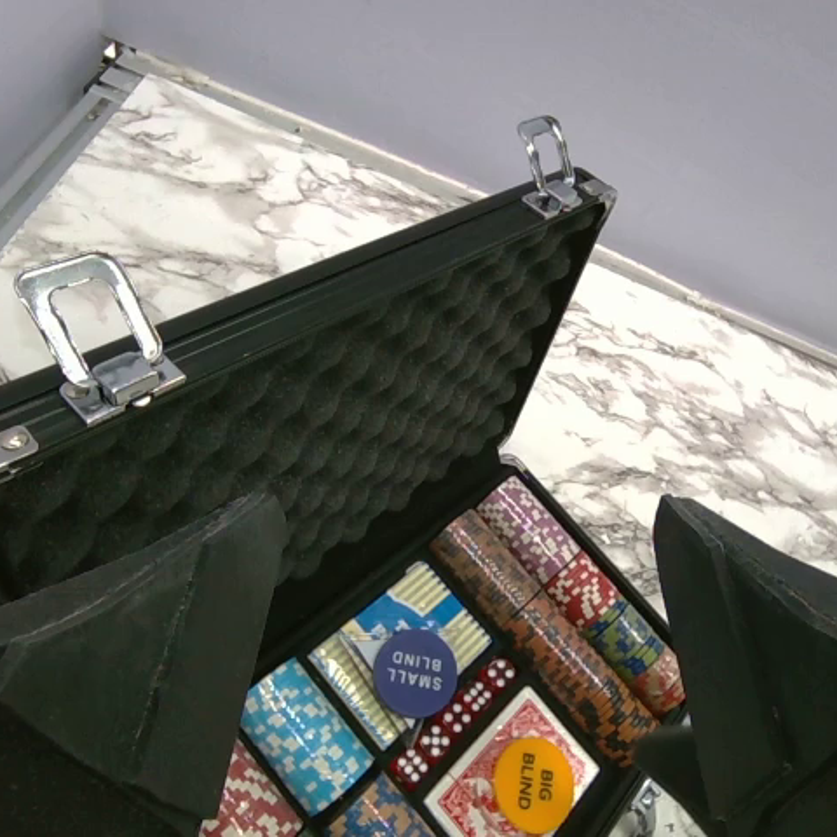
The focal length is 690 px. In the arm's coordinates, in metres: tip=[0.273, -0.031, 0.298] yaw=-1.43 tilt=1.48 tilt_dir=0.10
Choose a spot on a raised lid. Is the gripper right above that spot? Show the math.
Raised lid: pixel (335, 419)
Where the gripper would land: (289, 721)
Gap right in the picture ≈ -0.015 m (as if seen from straight overhead; perspective puts the point's pixel right of the landing spot)
Gap up in the picture ≈ 0.102 m
Picture right, in the arm's axes = (cos(yaw), sin(yaw)) = (cos(-1.43), sin(-1.43)) = (0.140, -0.990)
Picture up, in the arm's axes = (-sin(yaw), cos(yaw)) = (0.990, 0.140)
Move = gap right × picture right + gap up × picture up = -0.015 × (0.140, -0.990) + 0.102 × (0.990, 0.140) = (0.099, 0.029) m
Target = tip + move = (0.273, -0.031) + (0.099, 0.029) = (0.372, -0.002) m
Length of the move = √(0.099² + 0.029²) = 0.103 m
Lined up (within 0.02 m)? 0.103 ≥ 0.02, so no
